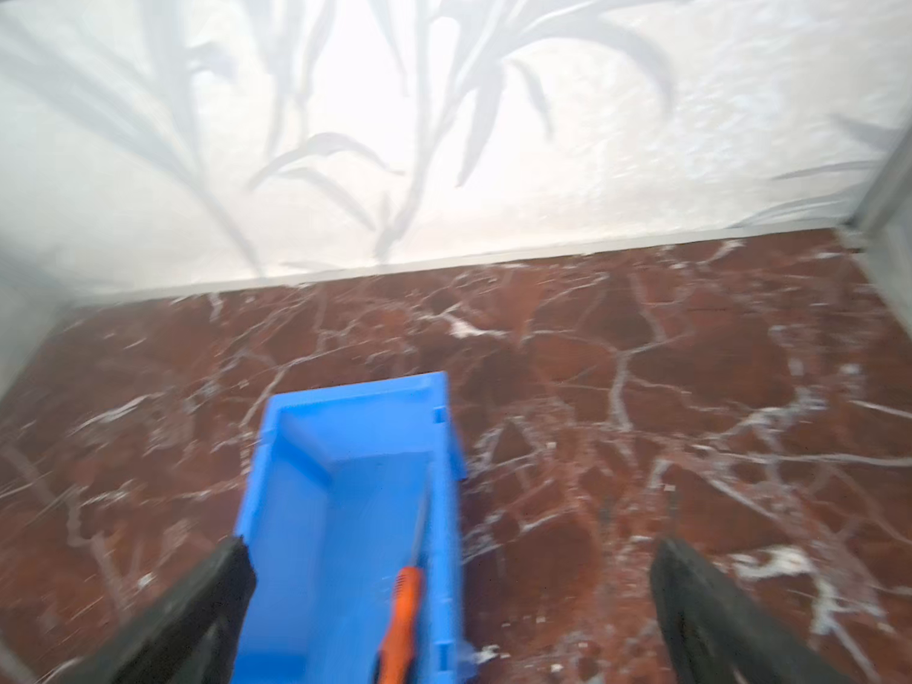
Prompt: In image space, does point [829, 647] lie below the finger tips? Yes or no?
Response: Yes.

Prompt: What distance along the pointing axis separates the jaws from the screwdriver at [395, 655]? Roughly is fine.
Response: Around 10 cm forward.

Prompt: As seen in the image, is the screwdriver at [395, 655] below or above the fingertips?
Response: In the image, the screwdriver at [395, 655] is below the fingertips.

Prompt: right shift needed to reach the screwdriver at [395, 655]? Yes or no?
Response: no

